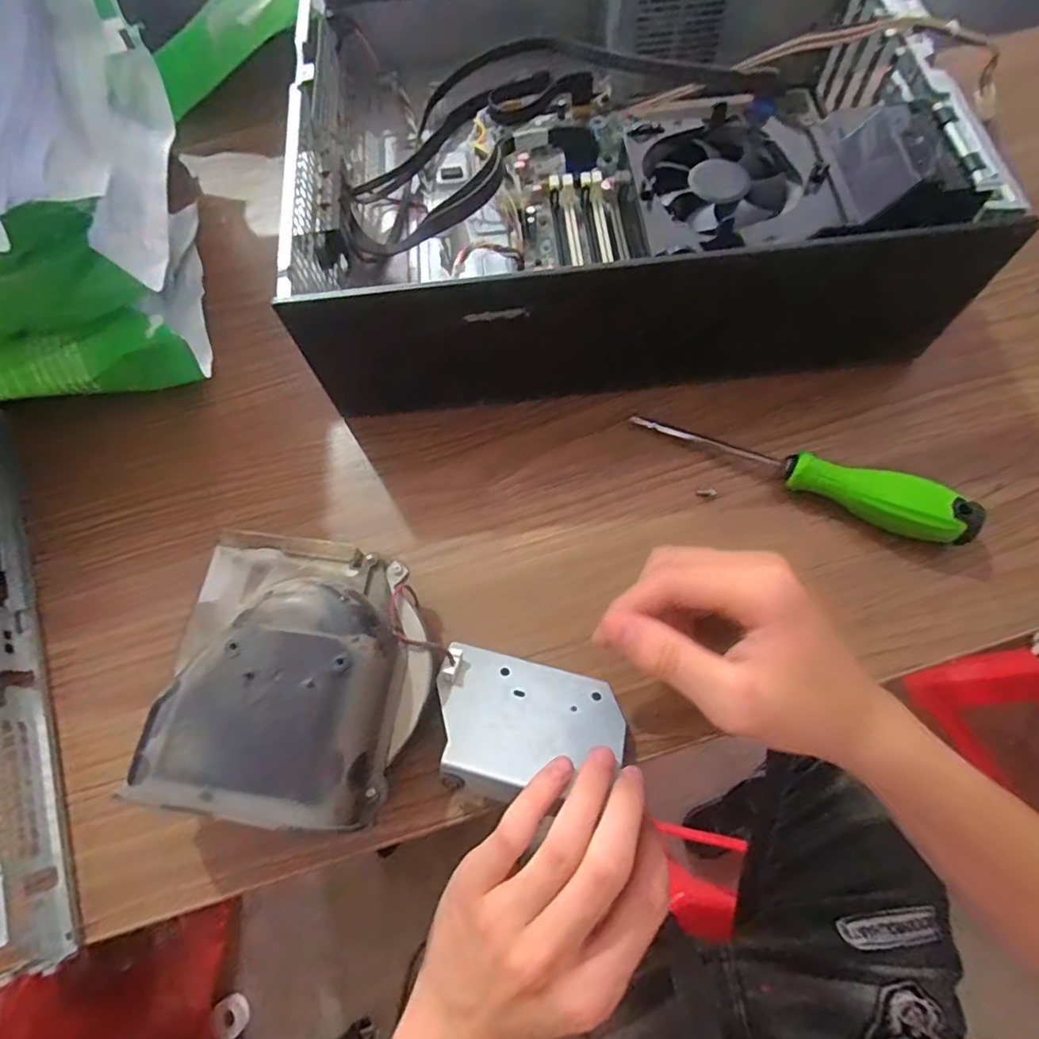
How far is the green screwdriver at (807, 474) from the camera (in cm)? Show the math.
Edges: (631, 424), (985, 512)
True span across the view: about 20.3 cm
Span in the image = sqrt((985 - 631)^2 + (512 - 424)^2) = 365 px
Focal length: about 570 px
Depth = focal length * true span / span in the image = 570 * 20.3 / 365 = 31.7 cm
